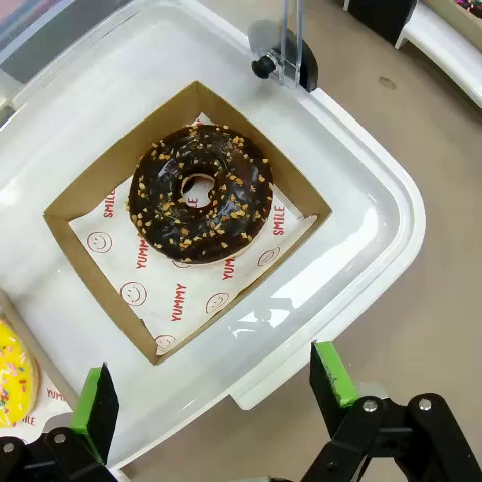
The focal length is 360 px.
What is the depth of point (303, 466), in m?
0.215
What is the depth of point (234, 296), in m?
0.237
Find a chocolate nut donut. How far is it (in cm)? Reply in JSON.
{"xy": [203, 235], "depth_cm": 21.1}
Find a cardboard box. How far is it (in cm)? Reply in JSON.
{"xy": [113, 166], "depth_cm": 24.7}
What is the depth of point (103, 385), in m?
0.124
